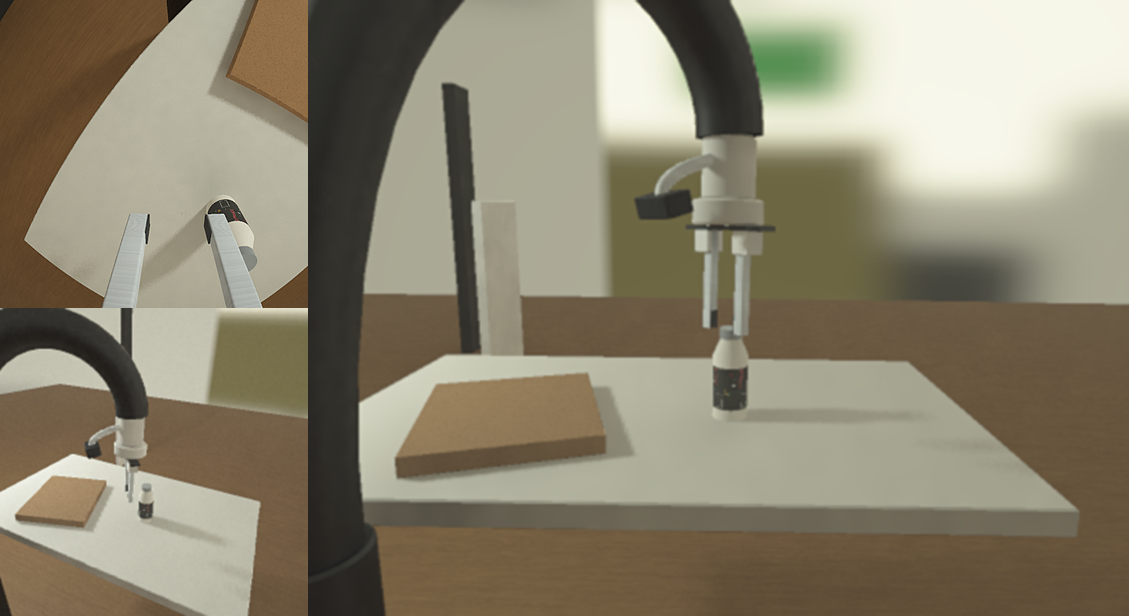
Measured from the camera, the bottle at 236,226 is 201 mm away.
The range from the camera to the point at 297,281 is 1031 mm.
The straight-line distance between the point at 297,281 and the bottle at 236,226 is 1538 mm.
